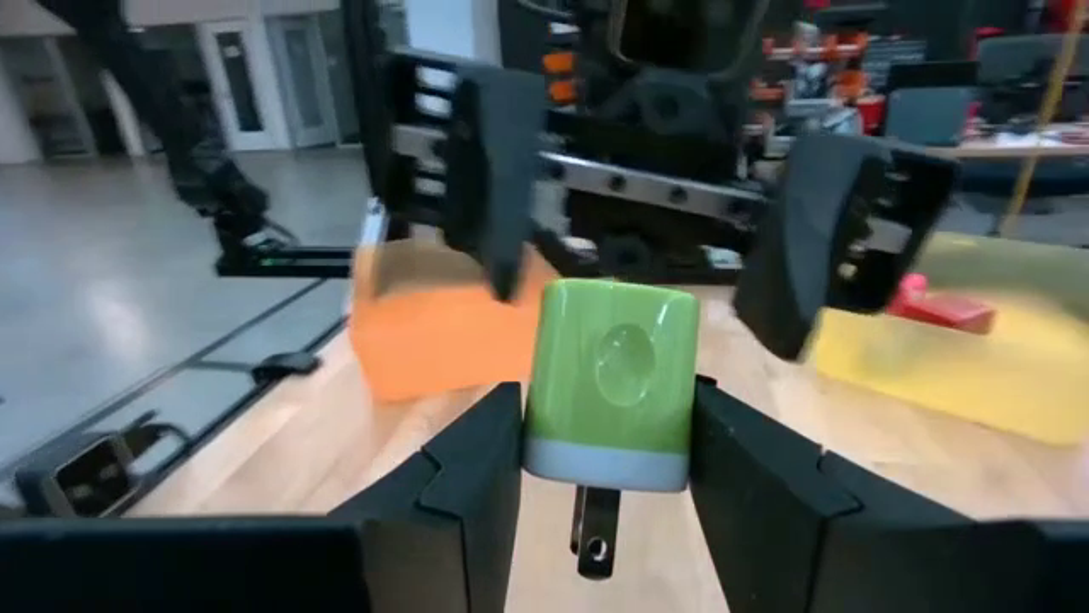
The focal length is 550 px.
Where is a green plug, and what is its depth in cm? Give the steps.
Position in the image: (611, 383)
Edges: (603, 489), (619, 282)
Size in the image = √((619 - 603)² + (489 - 282)²) = 208 px
True size ≈ 3.5 cm
Depth = focal length · true size / size in the image = 550 · 3.5 / 208 = 9.3 cm
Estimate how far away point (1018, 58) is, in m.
2.230
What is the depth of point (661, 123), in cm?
18.4
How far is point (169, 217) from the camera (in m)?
4.490
